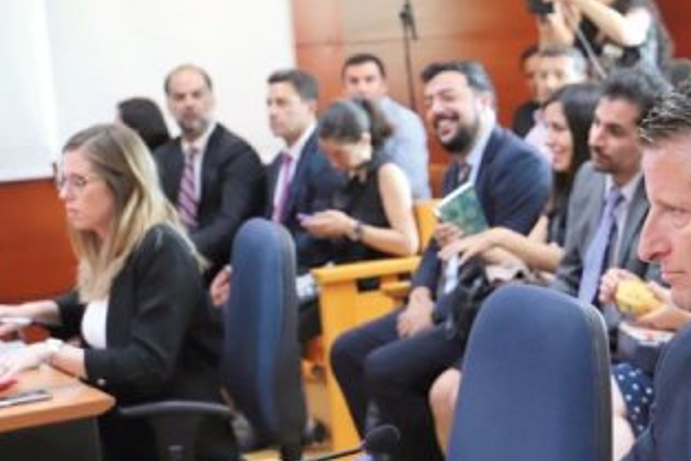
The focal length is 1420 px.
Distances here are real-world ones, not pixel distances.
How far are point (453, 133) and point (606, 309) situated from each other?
157 cm

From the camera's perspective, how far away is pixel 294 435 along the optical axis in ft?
11.8

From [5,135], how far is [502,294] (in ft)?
17.1

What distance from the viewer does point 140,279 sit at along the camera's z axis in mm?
3446

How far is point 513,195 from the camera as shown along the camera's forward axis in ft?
14.8

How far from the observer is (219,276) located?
5.05 m

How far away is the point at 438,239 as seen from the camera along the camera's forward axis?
447cm

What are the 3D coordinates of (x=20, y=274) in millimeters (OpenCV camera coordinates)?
(-1589, 218, 7142)

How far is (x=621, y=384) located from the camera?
10.5ft

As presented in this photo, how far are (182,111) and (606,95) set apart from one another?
282cm

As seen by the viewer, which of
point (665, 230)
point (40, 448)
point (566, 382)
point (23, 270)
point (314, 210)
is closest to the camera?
point (665, 230)

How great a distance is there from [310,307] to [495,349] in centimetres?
279

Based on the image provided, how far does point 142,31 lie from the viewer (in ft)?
23.7

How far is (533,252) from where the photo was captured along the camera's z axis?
13.5 ft

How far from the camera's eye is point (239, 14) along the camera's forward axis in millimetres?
7353

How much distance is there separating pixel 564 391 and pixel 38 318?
6.70 ft

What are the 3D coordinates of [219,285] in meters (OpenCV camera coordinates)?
(-0.44, 0.19, 5.03)

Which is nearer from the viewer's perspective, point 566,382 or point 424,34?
point 566,382

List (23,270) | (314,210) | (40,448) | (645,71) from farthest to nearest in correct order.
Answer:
(23,270)
(314,210)
(645,71)
(40,448)

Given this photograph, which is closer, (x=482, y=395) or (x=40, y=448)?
(x=482, y=395)

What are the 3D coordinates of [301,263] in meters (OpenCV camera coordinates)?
(-0.16, 0.12, 5.32)

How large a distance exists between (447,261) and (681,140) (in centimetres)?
279

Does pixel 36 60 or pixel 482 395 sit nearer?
pixel 482 395
